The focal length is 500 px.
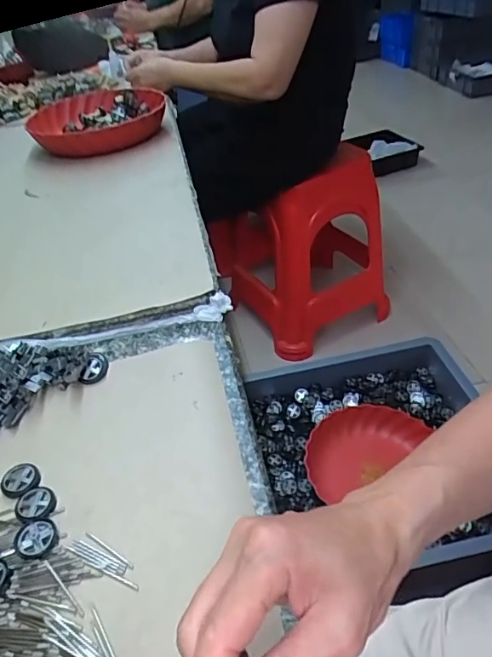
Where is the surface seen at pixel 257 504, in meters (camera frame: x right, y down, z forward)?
(0.008, 0.122, 0.346)

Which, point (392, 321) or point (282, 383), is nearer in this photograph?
point (282, 383)

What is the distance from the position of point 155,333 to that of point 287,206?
790mm

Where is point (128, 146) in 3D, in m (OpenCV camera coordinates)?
(-0.188, -0.292, 0.810)

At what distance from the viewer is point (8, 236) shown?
2.456 ft

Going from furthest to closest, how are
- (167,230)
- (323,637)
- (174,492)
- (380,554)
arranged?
(167,230)
(174,492)
(380,554)
(323,637)

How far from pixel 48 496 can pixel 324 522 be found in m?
0.225

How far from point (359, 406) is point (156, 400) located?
1.877ft

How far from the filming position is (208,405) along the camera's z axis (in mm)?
418

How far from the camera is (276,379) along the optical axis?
0.949m

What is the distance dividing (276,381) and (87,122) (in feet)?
1.909

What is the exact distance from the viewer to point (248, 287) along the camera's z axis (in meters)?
1.466

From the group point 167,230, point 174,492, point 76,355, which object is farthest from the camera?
point 167,230

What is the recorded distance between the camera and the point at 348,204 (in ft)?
4.218

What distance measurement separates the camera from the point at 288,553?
204 millimetres

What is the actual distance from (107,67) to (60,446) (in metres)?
1.072

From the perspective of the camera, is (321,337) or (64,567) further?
(321,337)

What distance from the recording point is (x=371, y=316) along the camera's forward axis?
149.7 cm

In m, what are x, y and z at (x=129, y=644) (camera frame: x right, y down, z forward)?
(-0.067, 0.181, 0.285)

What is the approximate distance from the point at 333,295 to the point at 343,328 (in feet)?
0.523

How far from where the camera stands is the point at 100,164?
0.777 metres

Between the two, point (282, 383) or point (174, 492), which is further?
point (282, 383)

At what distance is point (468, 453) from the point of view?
0.966 feet
